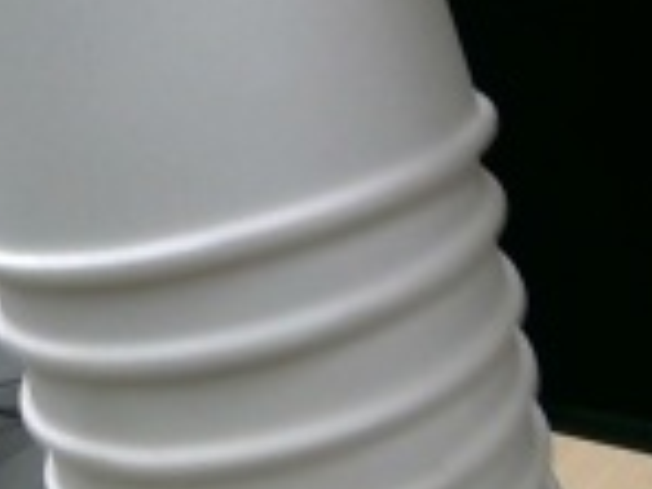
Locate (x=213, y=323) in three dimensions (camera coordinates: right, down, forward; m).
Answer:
(-0.014, 0.010, 0.123)

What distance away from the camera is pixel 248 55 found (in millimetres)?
116

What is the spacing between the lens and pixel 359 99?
12.2cm

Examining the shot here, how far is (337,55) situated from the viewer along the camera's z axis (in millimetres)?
120

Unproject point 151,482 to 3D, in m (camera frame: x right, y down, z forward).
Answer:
(-0.024, 0.032, 0.131)

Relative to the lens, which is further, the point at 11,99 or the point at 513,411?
the point at 513,411

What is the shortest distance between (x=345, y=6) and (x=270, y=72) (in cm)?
1.3

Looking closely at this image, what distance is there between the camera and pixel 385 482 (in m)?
0.133

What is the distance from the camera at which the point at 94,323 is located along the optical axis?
0.413 ft

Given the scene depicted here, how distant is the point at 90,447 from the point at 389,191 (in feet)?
0.183

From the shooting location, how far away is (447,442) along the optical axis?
136 mm

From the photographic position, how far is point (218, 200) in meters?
0.118

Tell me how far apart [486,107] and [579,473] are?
0.406 meters

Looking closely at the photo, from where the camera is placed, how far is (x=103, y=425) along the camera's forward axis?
133 millimetres

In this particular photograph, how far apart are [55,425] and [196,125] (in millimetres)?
53

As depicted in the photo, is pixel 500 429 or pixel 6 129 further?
pixel 500 429

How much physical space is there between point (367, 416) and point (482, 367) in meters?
0.020

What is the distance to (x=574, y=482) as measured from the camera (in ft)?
1.647

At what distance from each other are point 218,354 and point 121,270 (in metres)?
0.016

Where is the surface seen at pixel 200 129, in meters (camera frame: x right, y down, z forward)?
(-0.015, -0.014, 0.116)
